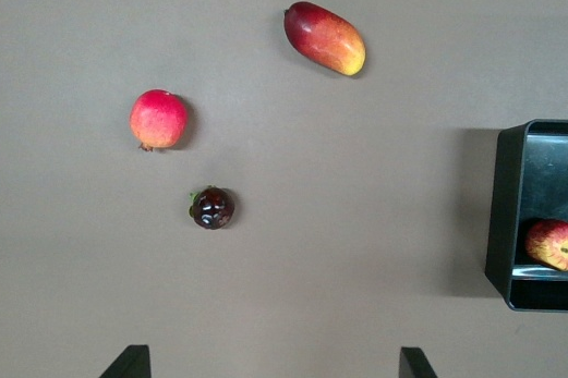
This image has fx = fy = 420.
The real width of the pinkish-red round fruit at pixel (158,114) is roughly 7.7 centimeters.
Looking through the camera, the pinkish-red round fruit at pixel (158,114) is about 55.7 centimeters away.
The depth of the box is 60.6 centimeters.
